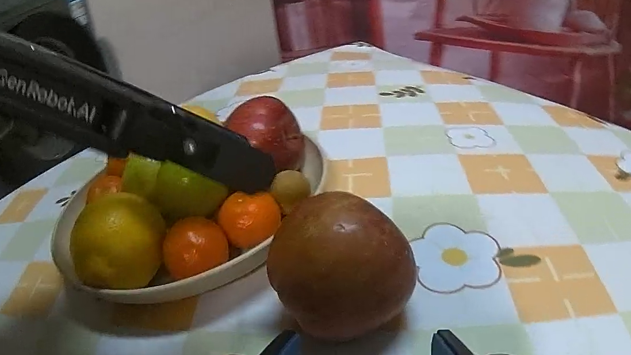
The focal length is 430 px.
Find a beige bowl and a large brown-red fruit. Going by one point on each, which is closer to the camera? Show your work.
Beige bowl: at (236, 267), depth ~ 20.0 cm
Large brown-red fruit: at (341, 270), depth ~ 15.7 cm
Compare the depths: 15.7 < 20.0
Answer: large brown-red fruit
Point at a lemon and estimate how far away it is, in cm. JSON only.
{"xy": [118, 234], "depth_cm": 18.8}
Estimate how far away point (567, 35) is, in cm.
74.8
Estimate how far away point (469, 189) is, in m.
0.283
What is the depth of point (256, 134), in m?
0.250
